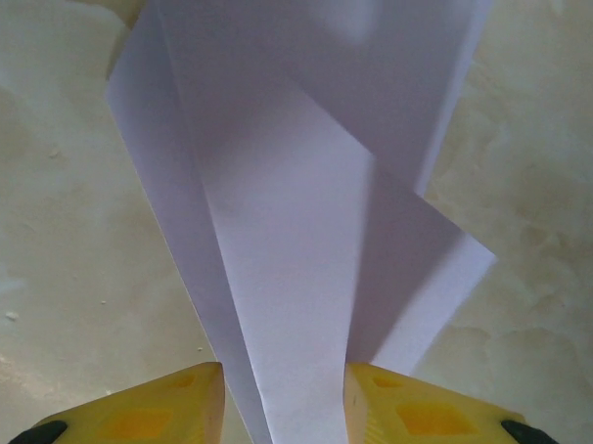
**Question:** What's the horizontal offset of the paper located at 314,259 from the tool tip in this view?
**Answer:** Estimate: 9 mm to the right.

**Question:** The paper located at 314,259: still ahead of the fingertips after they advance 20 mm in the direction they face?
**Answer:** yep

